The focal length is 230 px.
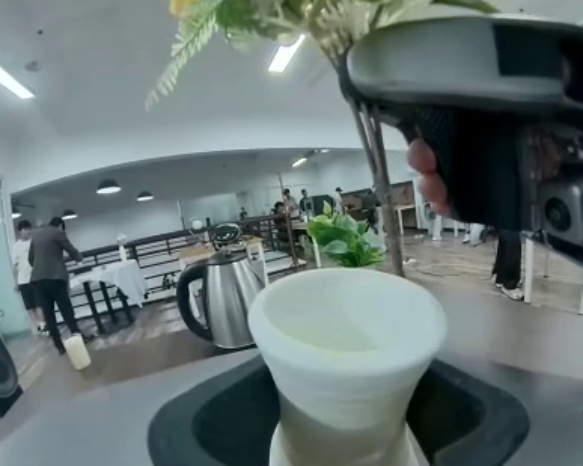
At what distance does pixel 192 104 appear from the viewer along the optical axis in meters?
3.085

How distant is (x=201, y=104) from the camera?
3130mm

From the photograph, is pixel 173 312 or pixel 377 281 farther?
pixel 173 312

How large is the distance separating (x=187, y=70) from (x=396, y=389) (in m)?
4.086

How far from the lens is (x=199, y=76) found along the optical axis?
119.13 inches

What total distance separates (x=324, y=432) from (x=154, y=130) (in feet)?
12.603

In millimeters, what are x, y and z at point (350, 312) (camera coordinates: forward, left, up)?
(85, -23, -32)

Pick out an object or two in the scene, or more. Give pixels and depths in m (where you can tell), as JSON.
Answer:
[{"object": "white ribbed vase", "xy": [339, 438], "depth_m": 0.062}, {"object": "stems", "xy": [387, 205]}]

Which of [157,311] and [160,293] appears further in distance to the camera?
[160,293]

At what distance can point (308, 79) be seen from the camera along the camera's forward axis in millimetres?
3594

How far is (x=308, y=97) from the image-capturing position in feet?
12.078

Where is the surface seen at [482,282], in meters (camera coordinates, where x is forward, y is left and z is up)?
(1.919, -2.075, -0.552)

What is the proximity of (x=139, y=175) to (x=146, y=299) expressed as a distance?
7.884 ft

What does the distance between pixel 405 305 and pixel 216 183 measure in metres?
4.947

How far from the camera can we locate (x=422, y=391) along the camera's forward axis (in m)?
0.061

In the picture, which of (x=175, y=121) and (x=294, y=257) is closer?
(x=175, y=121)

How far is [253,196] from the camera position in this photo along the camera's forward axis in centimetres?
485.0

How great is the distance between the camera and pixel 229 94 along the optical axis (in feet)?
10.632
